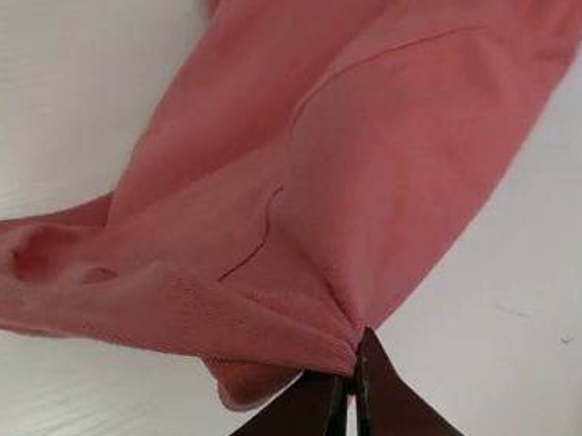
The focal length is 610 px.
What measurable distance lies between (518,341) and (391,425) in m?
0.41

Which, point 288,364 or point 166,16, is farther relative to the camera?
point 166,16

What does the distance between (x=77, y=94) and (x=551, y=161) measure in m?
0.35

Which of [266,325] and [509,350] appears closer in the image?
[266,325]

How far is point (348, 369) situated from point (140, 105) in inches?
10.42

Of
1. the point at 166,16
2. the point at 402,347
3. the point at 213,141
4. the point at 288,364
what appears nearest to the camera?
the point at 288,364

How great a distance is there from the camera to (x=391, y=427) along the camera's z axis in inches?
3.27

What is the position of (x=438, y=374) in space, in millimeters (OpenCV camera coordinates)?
(105, 111, 421)

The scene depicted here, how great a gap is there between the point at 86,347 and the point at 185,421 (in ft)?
0.22

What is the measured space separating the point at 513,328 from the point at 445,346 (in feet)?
0.23

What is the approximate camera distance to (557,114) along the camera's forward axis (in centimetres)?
48.7

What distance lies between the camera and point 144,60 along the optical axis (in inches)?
13.69

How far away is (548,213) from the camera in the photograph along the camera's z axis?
477 millimetres

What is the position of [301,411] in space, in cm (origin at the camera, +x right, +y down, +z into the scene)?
(0.2, 2.9, 9.1)

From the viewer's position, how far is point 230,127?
335 mm

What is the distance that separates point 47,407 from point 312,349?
0.24m

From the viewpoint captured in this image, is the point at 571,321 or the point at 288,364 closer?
the point at 288,364

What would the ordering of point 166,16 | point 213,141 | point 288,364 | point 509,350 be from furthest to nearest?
point 509,350 > point 166,16 > point 213,141 > point 288,364

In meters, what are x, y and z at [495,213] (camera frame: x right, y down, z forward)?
(0.155, -0.004, 0.452)

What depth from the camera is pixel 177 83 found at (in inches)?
13.11

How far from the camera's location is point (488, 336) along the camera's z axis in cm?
44.2

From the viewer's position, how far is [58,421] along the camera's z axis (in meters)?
0.32

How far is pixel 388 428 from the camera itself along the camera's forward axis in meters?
0.08
